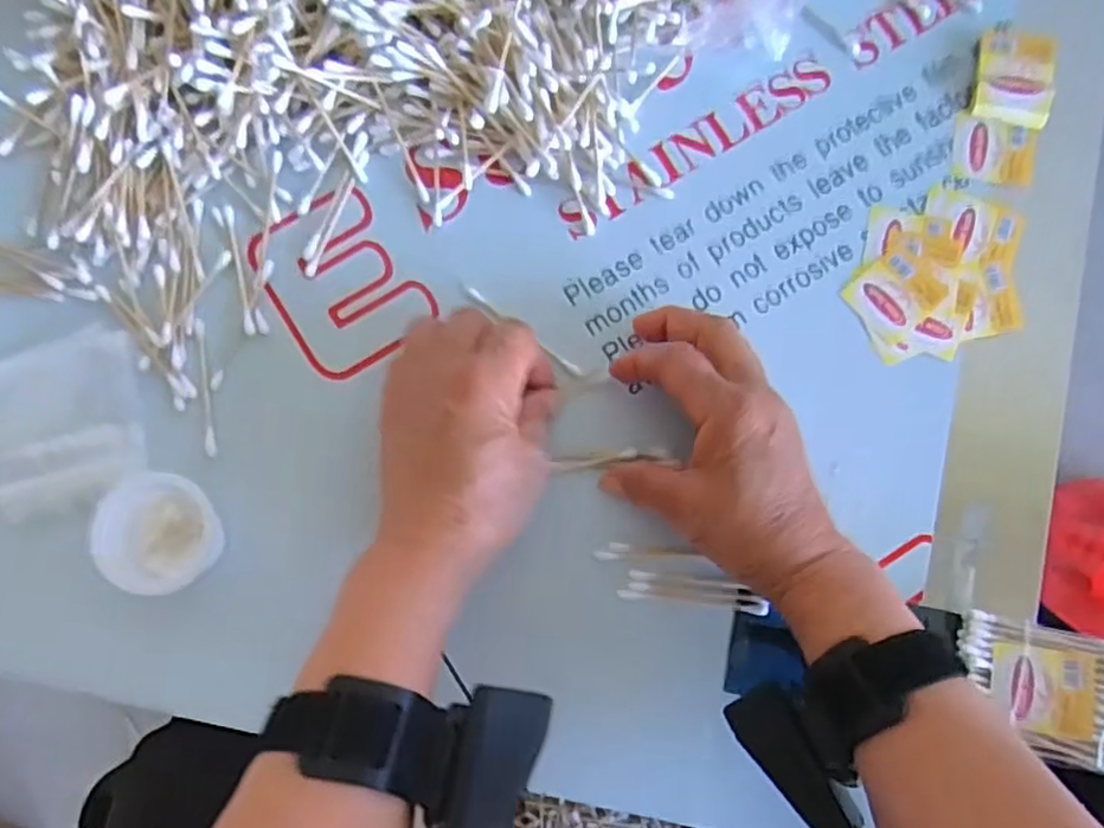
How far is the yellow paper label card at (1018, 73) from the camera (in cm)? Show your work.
Edges: (1012, 28), (1012, 125)
Real size ≈ 5.2 cm
Size in pixels = 125 - 28 = 97 px
Focal length ≈ 740 px
Distance = focal length × real size / size in pixels = 740 × 5.2 / 97 = 39.7 cm
